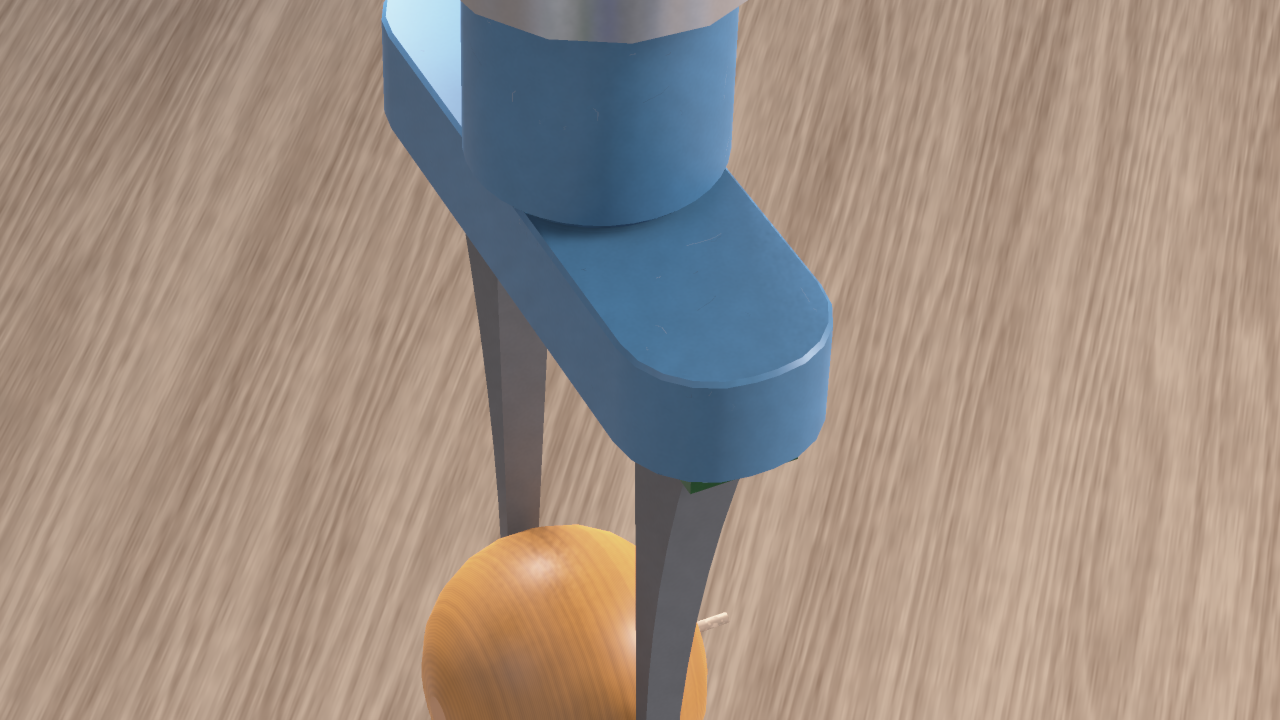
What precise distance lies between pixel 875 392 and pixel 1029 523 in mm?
140

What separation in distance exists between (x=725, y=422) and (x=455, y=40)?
11.4cm

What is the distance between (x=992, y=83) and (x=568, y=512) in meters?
0.503

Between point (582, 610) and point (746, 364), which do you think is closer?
point (746, 364)

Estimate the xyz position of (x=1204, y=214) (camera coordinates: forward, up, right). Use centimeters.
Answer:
(220.5, 9.3, 36.2)

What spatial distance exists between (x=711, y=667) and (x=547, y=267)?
1.273 m

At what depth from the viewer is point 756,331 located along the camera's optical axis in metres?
0.624

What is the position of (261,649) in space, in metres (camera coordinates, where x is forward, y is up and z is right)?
(1.907, -0.161, -0.210)

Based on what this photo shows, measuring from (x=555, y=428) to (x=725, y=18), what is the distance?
142.6cm

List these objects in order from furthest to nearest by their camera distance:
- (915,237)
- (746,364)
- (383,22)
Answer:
(915,237) → (383,22) → (746,364)

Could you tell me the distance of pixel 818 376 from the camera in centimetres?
62.6

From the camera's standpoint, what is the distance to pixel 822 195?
221.6 centimetres

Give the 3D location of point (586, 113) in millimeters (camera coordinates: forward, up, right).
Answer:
(623, 45, -10)

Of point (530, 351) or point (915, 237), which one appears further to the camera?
point (915, 237)

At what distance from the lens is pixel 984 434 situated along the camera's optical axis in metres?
2.046

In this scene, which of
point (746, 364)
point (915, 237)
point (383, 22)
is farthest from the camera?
point (915, 237)

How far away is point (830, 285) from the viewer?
2.148 metres

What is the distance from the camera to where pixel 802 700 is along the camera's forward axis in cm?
188.2

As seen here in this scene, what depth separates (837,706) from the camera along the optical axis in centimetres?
187.9

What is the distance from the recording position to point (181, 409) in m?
2.056

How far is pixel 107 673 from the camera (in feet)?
6.207

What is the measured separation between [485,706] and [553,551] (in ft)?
0.120
